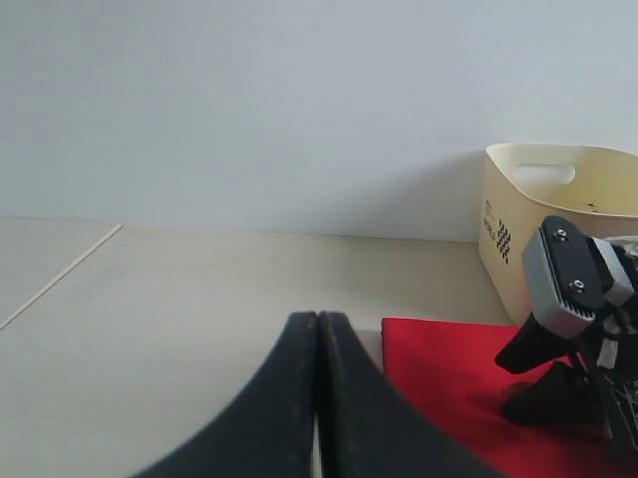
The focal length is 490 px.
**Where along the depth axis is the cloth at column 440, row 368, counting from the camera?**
approx. 40.3 cm

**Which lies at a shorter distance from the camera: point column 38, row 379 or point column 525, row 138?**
point column 38, row 379

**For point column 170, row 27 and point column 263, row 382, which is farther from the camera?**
point column 170, row 27

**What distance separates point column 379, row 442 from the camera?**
approx. 6.6 cm

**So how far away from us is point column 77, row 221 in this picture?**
approx. 70.9 cm

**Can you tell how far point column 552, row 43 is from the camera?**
approx. 55.4 cm

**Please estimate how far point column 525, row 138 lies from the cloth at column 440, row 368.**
approx. 33.6 cm

